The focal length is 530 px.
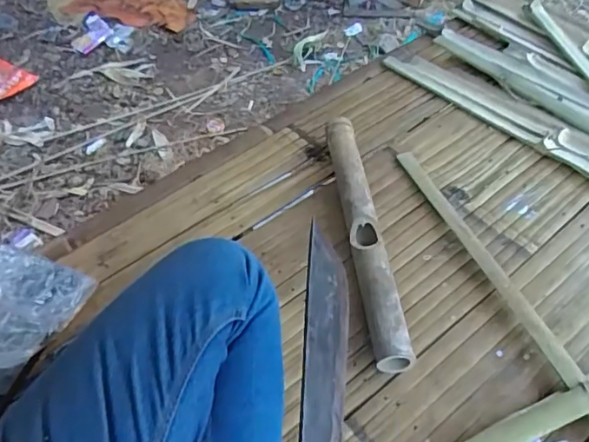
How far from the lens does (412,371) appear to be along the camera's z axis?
619 mm

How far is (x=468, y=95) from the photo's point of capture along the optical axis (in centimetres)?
89.7

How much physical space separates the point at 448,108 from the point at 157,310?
1.985 feet

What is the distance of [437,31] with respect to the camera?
3.265 ft

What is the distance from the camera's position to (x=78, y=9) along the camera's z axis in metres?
2.482

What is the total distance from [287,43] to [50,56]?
3.269 feet

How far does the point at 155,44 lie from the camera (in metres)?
2.270

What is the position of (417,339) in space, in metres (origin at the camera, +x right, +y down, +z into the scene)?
(0.148, 0.142, 0.645)

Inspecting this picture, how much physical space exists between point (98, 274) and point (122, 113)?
4.512 feet

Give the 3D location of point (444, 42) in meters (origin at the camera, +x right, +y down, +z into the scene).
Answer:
(0.286, -0.339, 0.987)

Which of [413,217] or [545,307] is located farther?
[413,217]

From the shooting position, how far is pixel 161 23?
7.719 ft

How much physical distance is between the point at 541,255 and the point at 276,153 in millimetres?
425

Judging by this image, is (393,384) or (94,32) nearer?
(393,384)

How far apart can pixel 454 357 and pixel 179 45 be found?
6.549 ft

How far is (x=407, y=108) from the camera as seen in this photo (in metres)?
0.902

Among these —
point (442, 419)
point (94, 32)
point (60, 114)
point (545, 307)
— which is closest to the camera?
point (442, 419)

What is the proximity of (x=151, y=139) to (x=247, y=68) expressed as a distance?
530mm

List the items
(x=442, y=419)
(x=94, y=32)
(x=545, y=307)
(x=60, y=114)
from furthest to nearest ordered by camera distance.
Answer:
1. (x=94, y=32)
2. (x=60, y=114)
3. (x=545, y=307)
4. (x=442, y=419)

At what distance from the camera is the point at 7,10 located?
2.495m

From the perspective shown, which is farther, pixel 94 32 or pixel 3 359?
pixel 94 32

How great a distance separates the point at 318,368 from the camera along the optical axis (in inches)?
12.01

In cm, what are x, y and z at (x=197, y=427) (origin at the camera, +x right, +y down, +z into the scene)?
(-8.4, 18.0, 48.4)
